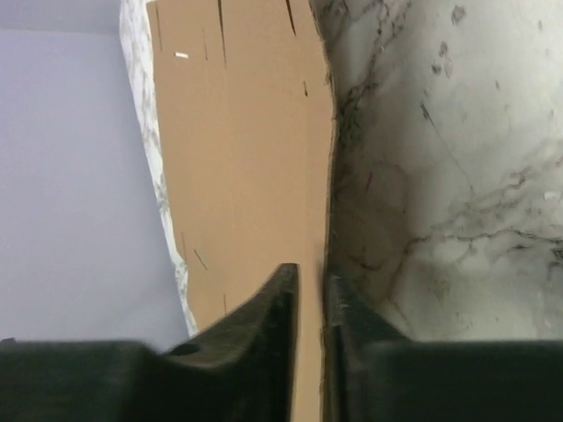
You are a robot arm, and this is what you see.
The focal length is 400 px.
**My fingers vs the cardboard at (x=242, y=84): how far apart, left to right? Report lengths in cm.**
5.9 cm left, approximately.

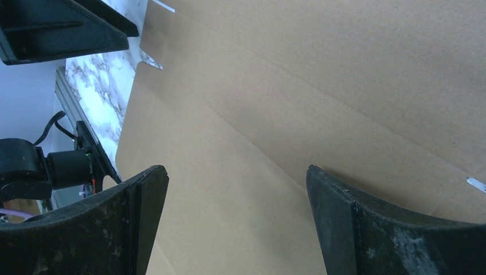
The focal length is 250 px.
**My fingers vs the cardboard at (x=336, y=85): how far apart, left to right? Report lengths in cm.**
5.9 cm right, approximately.

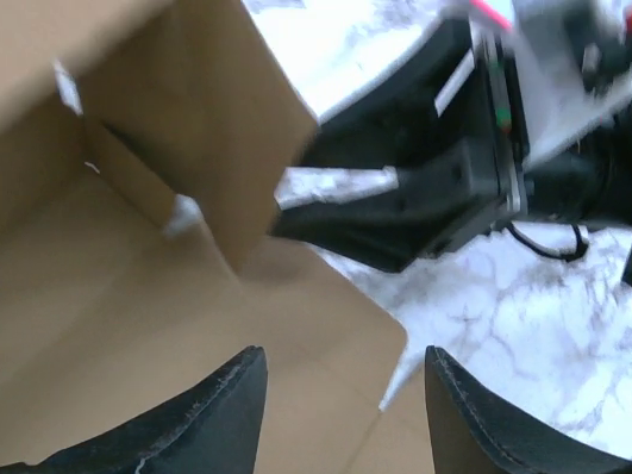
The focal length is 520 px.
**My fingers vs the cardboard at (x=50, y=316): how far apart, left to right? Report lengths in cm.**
17.1 cm left, approximately.

